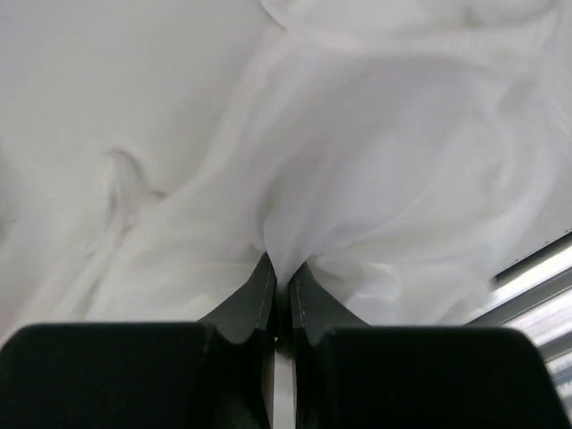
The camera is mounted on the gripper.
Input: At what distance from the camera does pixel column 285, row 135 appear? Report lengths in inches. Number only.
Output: 6.4
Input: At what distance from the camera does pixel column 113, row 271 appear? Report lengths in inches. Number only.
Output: 7.7
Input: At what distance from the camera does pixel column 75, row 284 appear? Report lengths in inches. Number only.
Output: 8.1
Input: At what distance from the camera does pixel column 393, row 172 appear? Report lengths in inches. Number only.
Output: 6.0
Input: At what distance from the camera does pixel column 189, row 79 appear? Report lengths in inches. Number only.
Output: 7.0
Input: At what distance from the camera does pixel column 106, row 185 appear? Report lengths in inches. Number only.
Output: 7.4
